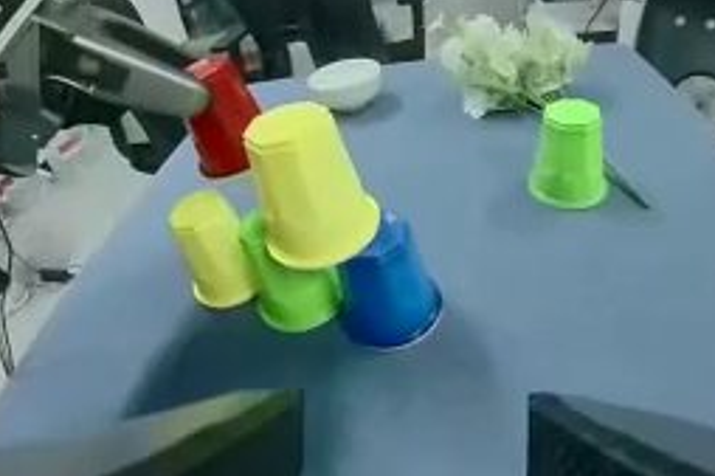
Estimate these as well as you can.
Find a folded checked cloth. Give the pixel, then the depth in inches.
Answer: Not in the image
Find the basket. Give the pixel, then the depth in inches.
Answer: No basket visible
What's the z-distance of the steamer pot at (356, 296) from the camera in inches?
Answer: Not found
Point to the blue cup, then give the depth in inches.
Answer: (387, 285), 10.4 in
